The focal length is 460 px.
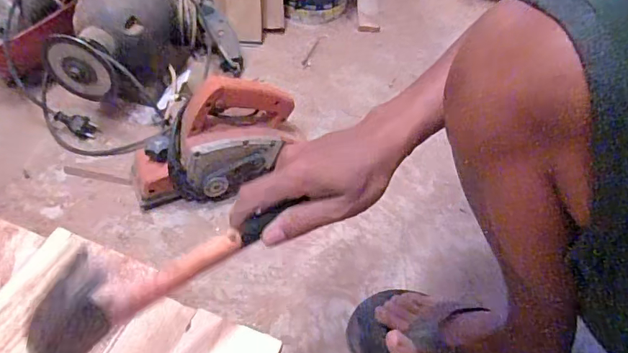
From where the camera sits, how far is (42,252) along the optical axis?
399mm

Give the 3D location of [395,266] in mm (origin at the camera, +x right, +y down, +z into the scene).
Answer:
(119, 132, 673)

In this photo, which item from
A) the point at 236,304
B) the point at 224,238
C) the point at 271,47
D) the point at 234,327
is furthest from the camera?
the point at 271,47

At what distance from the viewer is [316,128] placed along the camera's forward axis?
81.8 cm

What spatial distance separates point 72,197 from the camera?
70.3 cm

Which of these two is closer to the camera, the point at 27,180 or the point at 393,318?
the point at 393,318

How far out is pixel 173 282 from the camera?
29.7 centimetres

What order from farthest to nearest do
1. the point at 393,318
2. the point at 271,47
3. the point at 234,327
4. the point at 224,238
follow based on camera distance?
the point at 271,47
the point at 393,318
the point at 234,327
the point at 224,238

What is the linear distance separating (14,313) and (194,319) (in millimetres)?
138

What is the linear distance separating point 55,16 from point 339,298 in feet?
2.245

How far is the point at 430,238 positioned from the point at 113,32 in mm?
604

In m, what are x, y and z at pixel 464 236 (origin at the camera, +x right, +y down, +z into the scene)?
(0.235, 0.094, 0.715)

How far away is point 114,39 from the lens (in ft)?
2.416

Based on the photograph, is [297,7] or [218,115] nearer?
[218,115]

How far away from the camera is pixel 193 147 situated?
650mm

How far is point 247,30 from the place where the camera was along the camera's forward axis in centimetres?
101.4

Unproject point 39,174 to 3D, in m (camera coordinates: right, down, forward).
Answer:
(-0.428, -0.003, 0.723)

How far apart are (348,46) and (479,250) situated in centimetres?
56.3

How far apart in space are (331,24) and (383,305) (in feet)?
2.383

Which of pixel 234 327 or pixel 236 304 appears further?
pixel 236 304

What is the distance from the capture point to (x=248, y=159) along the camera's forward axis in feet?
2.249

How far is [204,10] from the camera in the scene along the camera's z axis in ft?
3.056

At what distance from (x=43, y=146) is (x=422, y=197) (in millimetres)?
630
